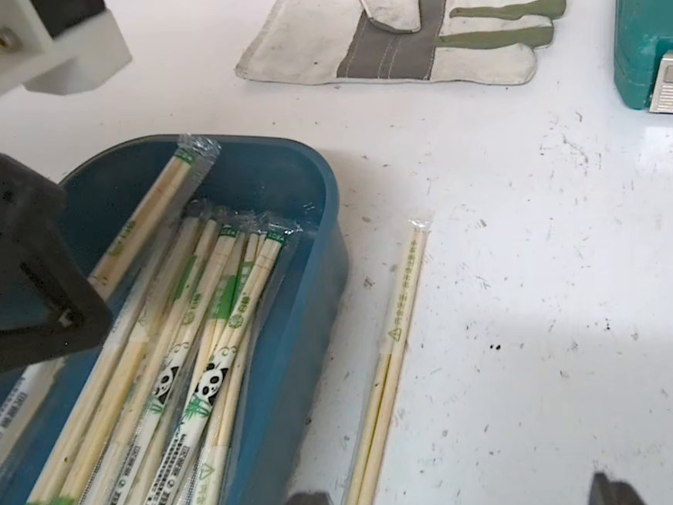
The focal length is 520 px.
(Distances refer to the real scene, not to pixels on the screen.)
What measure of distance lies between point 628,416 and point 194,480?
0.207 meters

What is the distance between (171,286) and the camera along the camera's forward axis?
33.8 centimetres

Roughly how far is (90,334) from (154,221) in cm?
8.0

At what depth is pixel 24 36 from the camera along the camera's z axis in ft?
0.681

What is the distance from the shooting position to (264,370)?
29.3cm

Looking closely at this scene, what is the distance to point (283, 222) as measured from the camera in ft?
1.101

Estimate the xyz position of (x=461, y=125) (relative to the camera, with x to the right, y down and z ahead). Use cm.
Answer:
(9.1, -8.5, 35.5)

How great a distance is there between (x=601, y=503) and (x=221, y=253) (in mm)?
284

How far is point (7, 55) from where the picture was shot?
0.206 m

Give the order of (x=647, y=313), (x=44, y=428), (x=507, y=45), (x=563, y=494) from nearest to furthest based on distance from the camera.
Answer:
1. (x=563, y=494)
2. (x=647, y=313)
3. (x=44, y=428)
4. (x=507, y=45)

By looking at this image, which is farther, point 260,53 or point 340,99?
point 260,53

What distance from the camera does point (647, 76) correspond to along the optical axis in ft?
0.948

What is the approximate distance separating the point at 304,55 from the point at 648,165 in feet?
0.924

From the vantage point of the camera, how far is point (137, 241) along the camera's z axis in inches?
11.07

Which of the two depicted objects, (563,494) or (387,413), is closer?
(563,494)

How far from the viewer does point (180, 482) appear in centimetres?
27.1

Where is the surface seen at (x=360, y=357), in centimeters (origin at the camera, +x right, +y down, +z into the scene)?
(1.6, 5.2, 28.6)

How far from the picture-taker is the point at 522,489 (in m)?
0.224

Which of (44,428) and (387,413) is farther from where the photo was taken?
(44,428)

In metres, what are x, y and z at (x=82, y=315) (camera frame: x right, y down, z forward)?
(-0.088, 0.021, 0.215)

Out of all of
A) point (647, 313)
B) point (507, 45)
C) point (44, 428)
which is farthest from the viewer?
point (507, 45)

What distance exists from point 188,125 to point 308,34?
0.121 meters

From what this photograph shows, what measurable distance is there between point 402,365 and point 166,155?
0.582 feet
